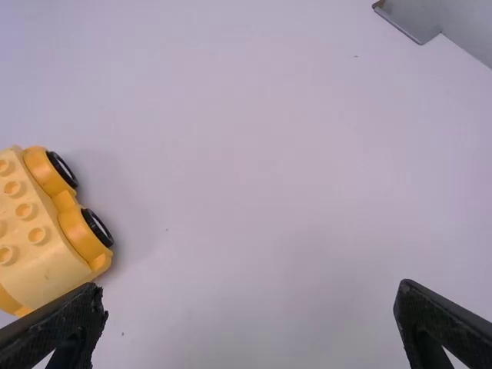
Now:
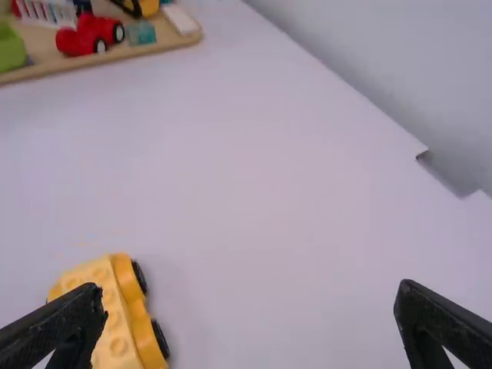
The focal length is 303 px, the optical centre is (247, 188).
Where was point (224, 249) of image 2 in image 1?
[163, 131]
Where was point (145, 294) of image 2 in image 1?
[75, 188]
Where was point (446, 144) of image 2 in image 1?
out of view
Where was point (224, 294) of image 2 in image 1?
[169, 176]
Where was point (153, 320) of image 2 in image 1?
[84, 209]
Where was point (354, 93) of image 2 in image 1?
out of view
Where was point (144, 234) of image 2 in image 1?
[65, 128]
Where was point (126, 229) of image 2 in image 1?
[42, 126]
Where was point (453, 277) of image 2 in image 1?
[413, 126]
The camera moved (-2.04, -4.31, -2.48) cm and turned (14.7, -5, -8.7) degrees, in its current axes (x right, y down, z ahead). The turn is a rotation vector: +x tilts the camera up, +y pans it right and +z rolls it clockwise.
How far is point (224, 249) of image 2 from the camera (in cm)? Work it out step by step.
In image 1: (163, 131)
Lens distortion: small
With the camera's turn undone = (163, 131) rotated by (-14.7, 5, 8.7) degrees = (196, 200)
Disparity in y = 200 − 249 = -49 px
Pixels from centre = 200 − 188 = 12 px
Depth = (focal length × move down − pixels from centre × move ahead) / disparity = (303 × (-4.31) − 12 × (-2.48)) / (-49) = (-1305.93 − (-29.76)) / (-49) = -1276.17 / (-49) = 26.0 cm
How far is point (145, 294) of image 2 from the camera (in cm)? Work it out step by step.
In image 1: (75, 188)
Lens distortion: small
With the camera's turn undone = (75, 188) rotated by (-14.7, 5, 8.7) degrees = (101, 241)
Disparity in y = 241 − 294 = -53 px
Pixels from centre = 241 − 188 = 53 px
Depth = (focal length × move down − pixels from centre × move ahead) / disparity = (303 × (-4.31) − 53 × (-2.48)) / (-53) = (-1305.93 − (-131.44)) / (-53) = -1174.49 / (-53) = 22.2 cm
